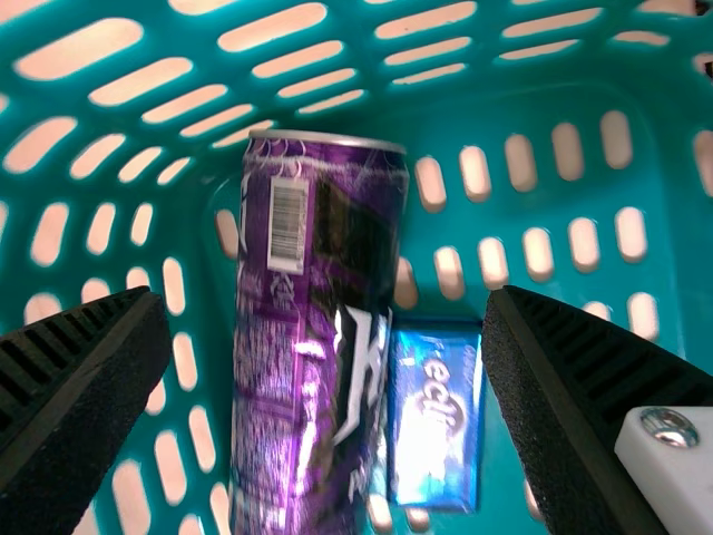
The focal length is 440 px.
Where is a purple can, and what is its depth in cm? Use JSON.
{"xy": [301, 334], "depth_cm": 13.5}
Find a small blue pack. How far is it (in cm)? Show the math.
Position in the image: (435, 412)
Edge pixels: (388, 417), (482, 420)
Apparent span = √((482 − 388)² + (420 − 417)²) = 94 px
Actual span ≈ 3.6 cm
Distance from the camera = focal length × actual span / apparent span = 440 × 3.6 / 94 = 16.9 cm
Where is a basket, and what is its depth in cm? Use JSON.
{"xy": [557, 100], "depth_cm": 16.3}
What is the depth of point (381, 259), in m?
0.141
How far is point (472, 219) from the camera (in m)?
0.175
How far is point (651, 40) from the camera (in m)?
0.129
